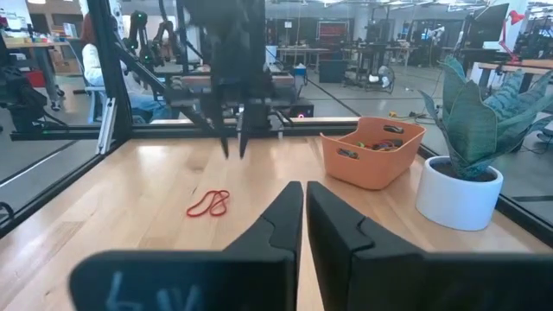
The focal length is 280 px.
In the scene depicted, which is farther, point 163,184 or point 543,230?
point 163,184

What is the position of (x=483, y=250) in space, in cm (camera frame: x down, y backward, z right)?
(12.0, -34.6, 26.0)

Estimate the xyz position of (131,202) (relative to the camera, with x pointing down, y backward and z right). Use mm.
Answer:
(77, -449, -230)

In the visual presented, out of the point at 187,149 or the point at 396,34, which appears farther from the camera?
the point at 396,34

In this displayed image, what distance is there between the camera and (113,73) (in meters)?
0.668

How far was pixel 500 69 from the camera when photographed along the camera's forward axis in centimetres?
223.5

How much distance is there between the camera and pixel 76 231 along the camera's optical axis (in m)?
0.380

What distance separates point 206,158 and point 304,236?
0.324m

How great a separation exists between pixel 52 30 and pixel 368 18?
4.346m

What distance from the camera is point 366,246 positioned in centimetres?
6.2

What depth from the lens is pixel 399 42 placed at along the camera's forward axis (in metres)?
4.144

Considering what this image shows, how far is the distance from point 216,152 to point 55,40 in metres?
4.377

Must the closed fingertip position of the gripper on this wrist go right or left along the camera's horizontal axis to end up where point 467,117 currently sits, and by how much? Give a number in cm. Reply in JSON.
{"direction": "right", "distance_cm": 21.1}

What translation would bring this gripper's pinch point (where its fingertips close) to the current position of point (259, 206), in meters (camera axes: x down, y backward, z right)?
(0.063, -0.334, -0.035)

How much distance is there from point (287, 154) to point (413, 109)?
3963 millimetres

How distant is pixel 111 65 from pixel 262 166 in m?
0.437

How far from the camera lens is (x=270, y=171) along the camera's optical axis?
56.3 centimetres

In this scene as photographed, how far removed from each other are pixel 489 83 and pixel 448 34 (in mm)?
2011

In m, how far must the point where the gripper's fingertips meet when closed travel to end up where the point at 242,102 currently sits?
0.299

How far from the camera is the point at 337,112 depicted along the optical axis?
357.0 centimetres

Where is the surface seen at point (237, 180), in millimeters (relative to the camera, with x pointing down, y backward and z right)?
(48, -526, -71)

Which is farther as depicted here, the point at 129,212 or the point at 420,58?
the point at 420,58

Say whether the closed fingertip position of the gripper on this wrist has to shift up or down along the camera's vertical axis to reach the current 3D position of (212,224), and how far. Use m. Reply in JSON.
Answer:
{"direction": "down", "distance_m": 0.080}

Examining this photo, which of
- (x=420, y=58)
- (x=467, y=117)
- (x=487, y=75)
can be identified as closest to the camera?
(x=467, y=117)

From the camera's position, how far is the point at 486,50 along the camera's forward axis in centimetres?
241.0

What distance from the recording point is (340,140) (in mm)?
615

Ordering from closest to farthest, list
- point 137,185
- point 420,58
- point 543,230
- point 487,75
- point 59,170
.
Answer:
1. point 543,230
2. point 137,185
3. point 59,170
4. point 487,75
5. point 420,58
